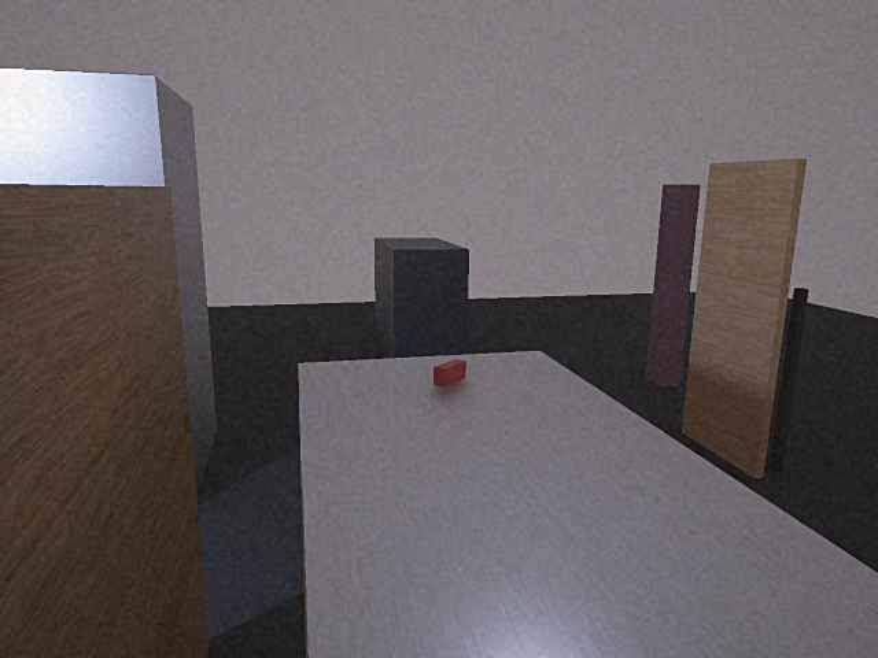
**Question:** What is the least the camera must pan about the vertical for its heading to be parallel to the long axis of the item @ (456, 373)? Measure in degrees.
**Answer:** 36°

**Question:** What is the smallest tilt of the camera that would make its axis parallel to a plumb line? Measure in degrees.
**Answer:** 77°

